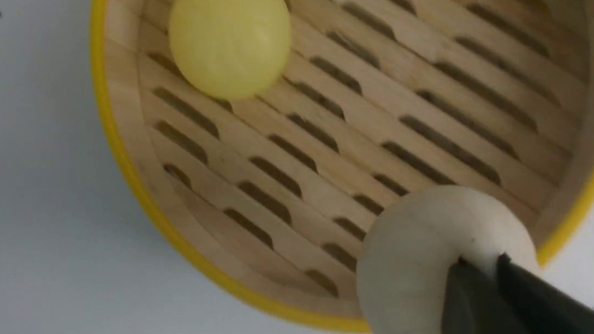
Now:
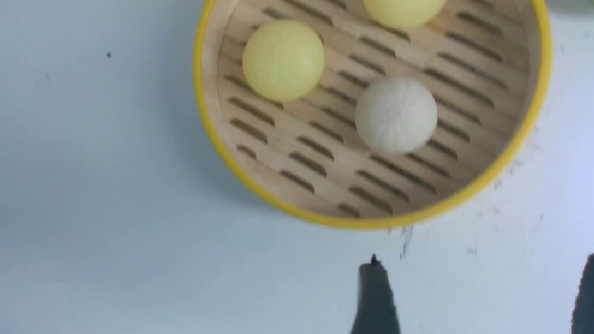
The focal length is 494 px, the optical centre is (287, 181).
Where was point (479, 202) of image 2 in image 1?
hidden
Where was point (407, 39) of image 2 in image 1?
[412, 11]
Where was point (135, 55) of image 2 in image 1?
[36, 16]
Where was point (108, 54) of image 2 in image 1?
out of view
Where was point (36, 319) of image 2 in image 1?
out of view
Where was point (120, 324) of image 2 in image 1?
out of view
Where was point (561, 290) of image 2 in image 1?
out of view
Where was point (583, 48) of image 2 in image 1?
out of view
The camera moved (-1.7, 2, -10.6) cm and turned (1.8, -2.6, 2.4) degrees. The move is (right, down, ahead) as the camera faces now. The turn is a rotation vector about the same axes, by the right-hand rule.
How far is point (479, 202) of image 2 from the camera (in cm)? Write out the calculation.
Match in image 1: hidden, so can't triangulate
Estimated depth ≈ 35.8 cm
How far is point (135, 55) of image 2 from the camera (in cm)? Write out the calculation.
Match in image 1: (36, 16)
Lens distortion: small
Without the rotation = (36, 16) rotated by (-1.8, 2.6, -2.4) degrees = (60, 46)
Disparity in x = 60 − 135 = -75 px
Pixels from centre = 60 − 287 = -227 px
Depth = (focal length × move right − pixels from centre × move ahead) / disparity = (494 × (-1.7) − (-227) × (-10.6)) / (-75) = (-839.8 − 2406.2) / (-75) = -3246 / (-75) = 43.3 cm
